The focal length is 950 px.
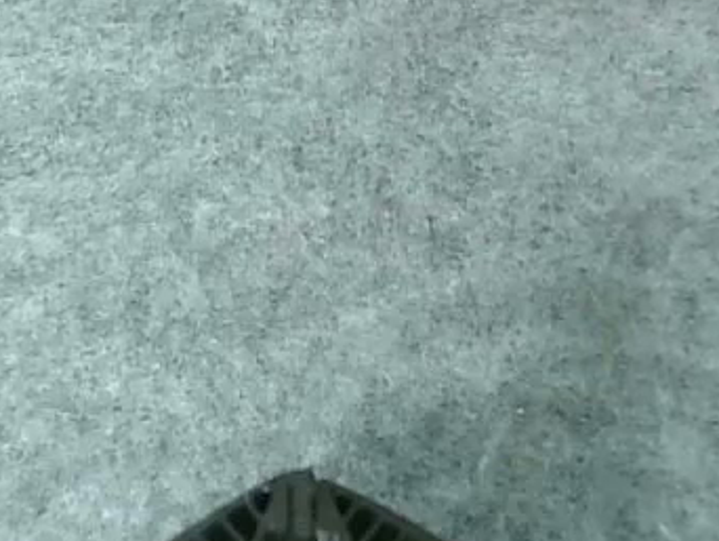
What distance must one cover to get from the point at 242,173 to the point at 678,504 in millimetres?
109

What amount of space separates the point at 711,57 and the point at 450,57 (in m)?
0.058

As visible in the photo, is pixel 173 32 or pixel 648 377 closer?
pixel 648 377

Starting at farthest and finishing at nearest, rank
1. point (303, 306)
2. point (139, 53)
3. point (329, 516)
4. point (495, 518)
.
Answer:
point (139, 53) > point (303, 306) > point (495, 518) > point (329, 516)

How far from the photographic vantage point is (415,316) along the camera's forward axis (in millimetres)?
187

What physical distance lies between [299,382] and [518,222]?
2.22 inches

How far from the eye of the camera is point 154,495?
0.171m

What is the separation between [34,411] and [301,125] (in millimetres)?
82

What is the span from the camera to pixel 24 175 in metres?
0.205

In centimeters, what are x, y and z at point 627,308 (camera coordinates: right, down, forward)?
(5.3, 0.8, 18.7)

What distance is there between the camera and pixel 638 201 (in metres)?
0.199

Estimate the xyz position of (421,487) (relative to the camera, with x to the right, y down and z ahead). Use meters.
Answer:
(0.011, 0.040, 0.171)

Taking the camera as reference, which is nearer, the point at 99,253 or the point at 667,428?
the point at 667,428

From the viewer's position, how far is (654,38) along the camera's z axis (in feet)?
0.719

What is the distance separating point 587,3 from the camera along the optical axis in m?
0.225

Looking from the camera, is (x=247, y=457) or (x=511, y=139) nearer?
(x=247, y=457)

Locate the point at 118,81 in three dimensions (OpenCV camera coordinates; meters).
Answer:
(-0.054, -0.042, 0.217)

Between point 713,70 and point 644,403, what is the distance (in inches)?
3.24

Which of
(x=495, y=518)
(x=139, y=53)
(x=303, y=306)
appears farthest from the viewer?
(x=139, y=53)

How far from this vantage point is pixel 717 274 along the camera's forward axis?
19.0 cm

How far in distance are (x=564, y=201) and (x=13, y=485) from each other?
4.80 inches

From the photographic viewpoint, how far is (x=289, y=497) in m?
0.120

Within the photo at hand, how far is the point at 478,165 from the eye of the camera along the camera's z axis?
0.668 feet
